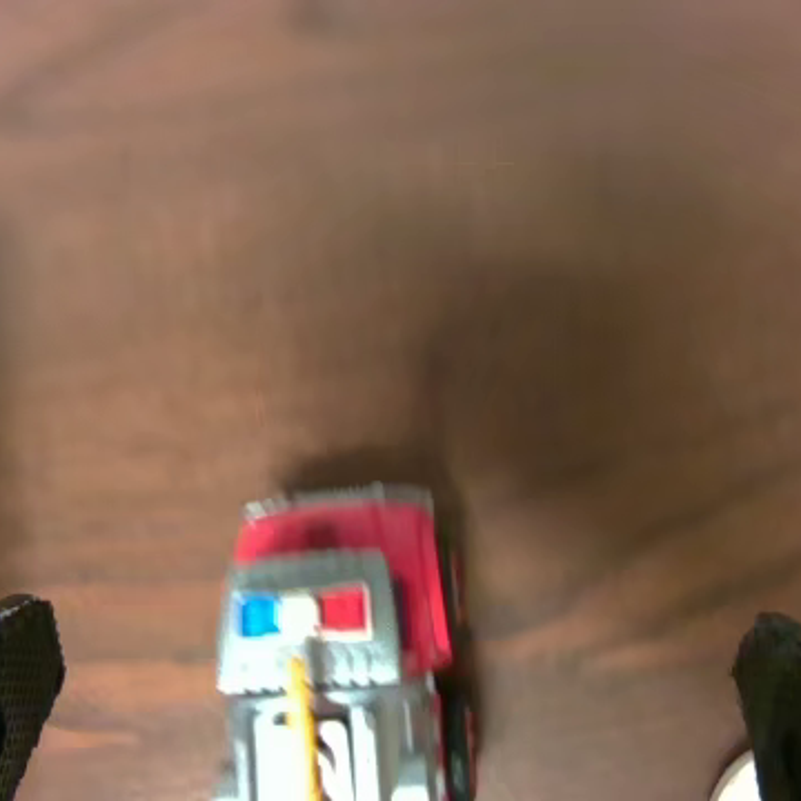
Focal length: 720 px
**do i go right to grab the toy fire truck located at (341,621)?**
no

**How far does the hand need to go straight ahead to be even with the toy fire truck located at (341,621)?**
2.0 in along the approach axis.

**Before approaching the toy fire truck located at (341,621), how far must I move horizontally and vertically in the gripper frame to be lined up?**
Go 0.4 in to the left and 1.5 in down.

